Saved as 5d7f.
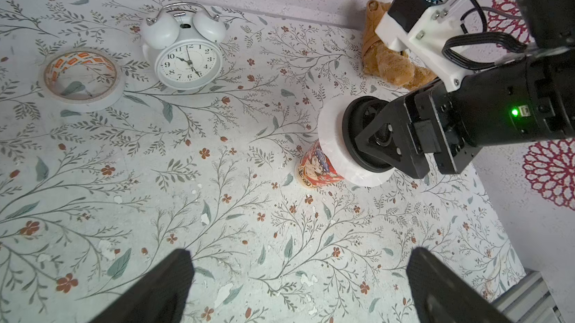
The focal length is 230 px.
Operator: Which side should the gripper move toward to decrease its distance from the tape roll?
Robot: left
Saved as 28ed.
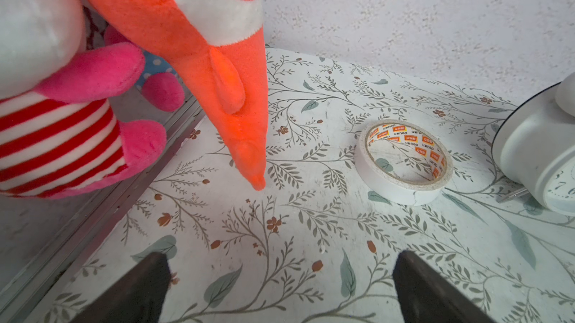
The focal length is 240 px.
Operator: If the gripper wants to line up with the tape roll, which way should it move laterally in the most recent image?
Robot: right
